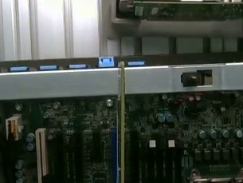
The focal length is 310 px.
What is the distance between the camera and the surface at (33, 16)? Answer in a sentence.
Looking through the camera, the surface at (33, 16) is about 35.6 centimeters away.
what is distance of the surface at (216, 132) to the camera
Answer in a sentence.
The surface at (216, 132) is at a depth of 35.2 centimeters.
I want to know how far the surface at (131, 38) is from the camera. Answer in a sentence.
The range from the camera to the surface at (131, 38) is 36.2 centimeters.
Does the gap between the lens and the surface at (241, 161) exceed 76 centimeters?
No
Please report the distance between the lens and the surface at (8, 41). Answer in a sentence.
From the look of it, the surface at (8, 41) is 35.6 centimeters from the camera.
I'd like the distance from the camera to the surface at (198, 22). Answer in a sentence.
The surface at (198, 22) sits 36.0 centimeters from the camera.
how far away is the surface at (198, 22) from the surface at (33, 16)
Answer in a sentence.
The straight-line distance between the surface at (33, 16) and the surface at (198, 22) is 18.8 centimeters.
Quick one: depth of the surface at (173, 73)? Answer in a sentence.
The surface at (173, 73) sits 19.8 centimeters from the camera.
